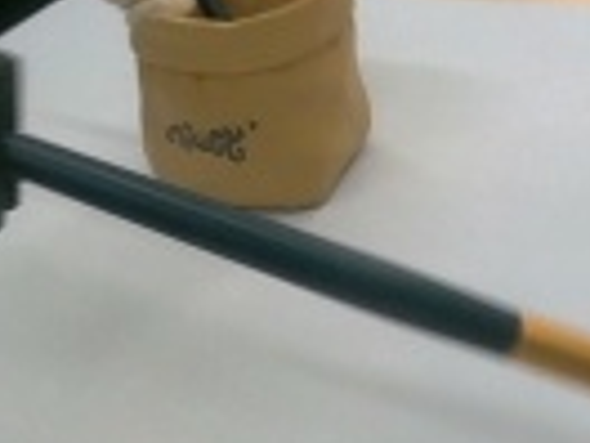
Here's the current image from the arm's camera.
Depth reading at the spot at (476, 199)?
It's 0.340 m away.
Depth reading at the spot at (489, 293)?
It's 0.299 m away.
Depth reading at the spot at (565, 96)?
It's 0.383 m away.
